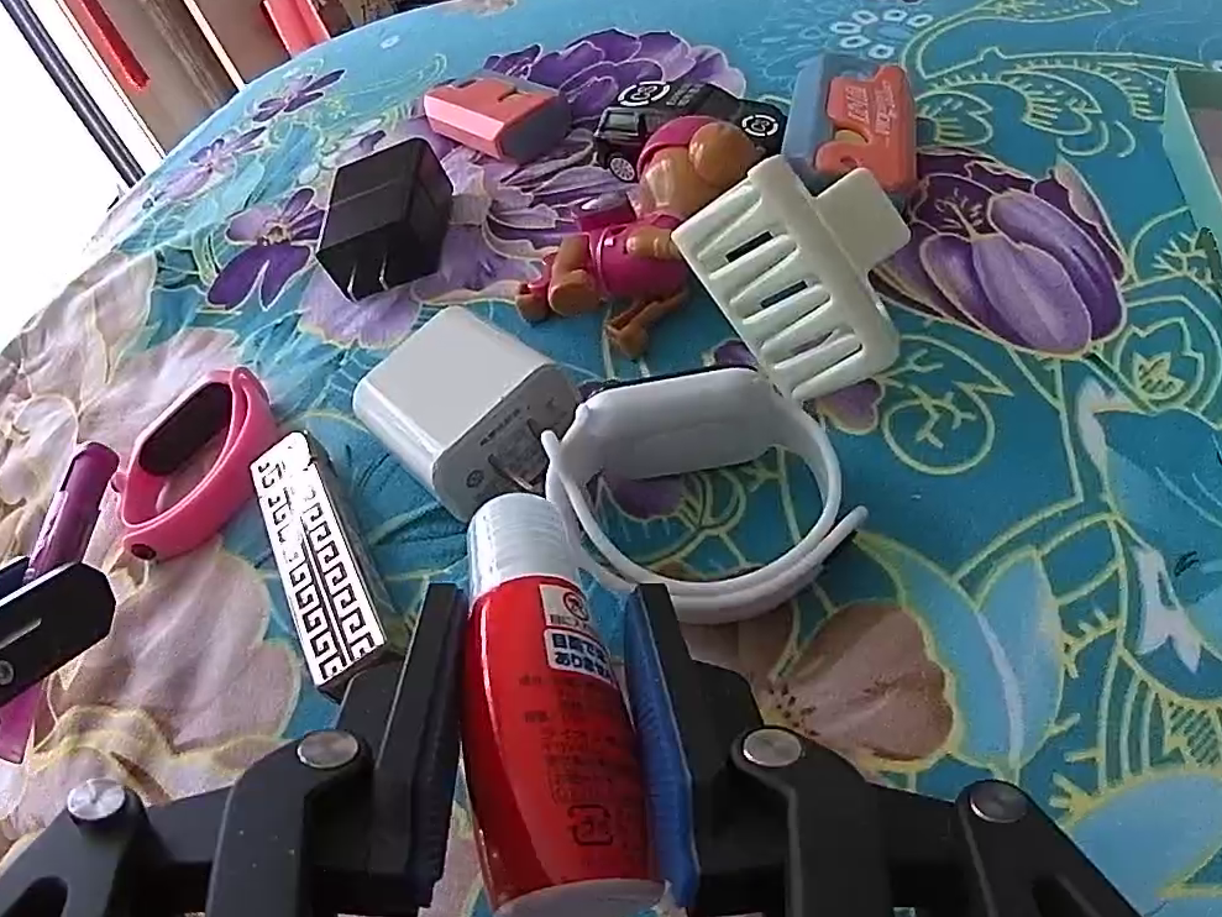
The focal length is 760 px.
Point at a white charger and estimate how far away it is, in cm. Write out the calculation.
Location: (462, 402)
Endpoints: (411, 473), (534, 350)
Size in the image = √((534 − 411)² + (473 − 350)²) = 174 px
Physical size ≈ 4.0 cm
Distance = focal length × physical size ÷ size in the image = 760 × 4.0 ÷ 174 = 17.5 cm
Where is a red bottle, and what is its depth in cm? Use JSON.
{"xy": [544, 726], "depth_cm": 8.9}
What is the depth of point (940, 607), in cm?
12.6
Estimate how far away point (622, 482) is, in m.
0.172
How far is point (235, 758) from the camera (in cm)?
15.8
